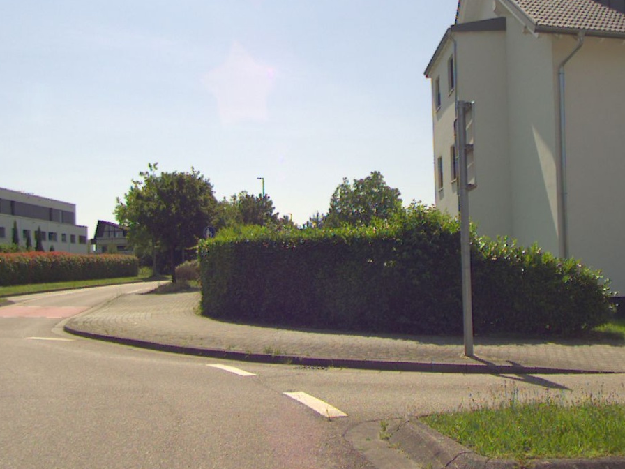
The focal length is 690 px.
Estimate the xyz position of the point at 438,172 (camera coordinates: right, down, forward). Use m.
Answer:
(4.45, -2.11, 24.54)

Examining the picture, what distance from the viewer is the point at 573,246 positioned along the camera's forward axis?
1756cm

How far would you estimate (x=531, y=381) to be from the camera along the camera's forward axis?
886 centimetres

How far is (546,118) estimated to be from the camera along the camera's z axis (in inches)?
691

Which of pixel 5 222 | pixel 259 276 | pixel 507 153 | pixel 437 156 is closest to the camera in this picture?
pixel 259 276

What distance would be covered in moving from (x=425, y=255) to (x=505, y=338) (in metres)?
2.16

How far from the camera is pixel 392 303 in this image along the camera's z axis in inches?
553

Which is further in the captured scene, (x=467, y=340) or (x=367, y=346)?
(x=467, y=340)

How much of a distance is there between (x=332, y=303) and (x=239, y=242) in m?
3.06

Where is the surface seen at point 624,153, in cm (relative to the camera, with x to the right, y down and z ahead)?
(813, -202, 1819)

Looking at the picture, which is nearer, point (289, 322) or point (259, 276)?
point (289, 322)

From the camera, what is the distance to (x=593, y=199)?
701 inches

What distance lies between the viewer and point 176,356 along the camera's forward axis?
1106cm

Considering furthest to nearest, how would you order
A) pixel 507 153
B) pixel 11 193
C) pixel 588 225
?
pixel 11 193 > pixel 507 153 > pixel 588 225

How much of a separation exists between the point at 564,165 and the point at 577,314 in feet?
17.9

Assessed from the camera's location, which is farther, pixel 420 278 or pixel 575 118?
pixel 575 118

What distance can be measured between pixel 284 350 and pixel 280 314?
4.62 m

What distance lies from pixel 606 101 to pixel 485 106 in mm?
4227

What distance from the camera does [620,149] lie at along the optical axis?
18.1 meters

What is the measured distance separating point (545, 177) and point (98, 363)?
12211 mm

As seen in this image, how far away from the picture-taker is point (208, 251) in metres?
17.9

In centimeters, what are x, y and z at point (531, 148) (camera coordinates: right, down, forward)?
(594, -225, 1891)

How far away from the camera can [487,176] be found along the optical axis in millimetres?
21528
